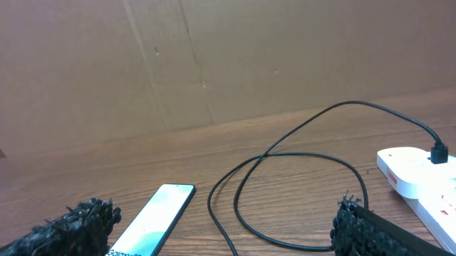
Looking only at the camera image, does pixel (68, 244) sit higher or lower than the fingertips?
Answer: lower
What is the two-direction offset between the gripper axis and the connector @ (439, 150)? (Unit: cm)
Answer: right 23.6 centimeters; down 5.8 centimeters
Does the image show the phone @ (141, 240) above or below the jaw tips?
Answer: below
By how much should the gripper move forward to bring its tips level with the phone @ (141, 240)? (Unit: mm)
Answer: roughly 159 millimeters
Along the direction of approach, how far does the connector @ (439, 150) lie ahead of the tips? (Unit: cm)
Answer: roughly 15.0 centimeters
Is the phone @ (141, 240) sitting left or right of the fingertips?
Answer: left
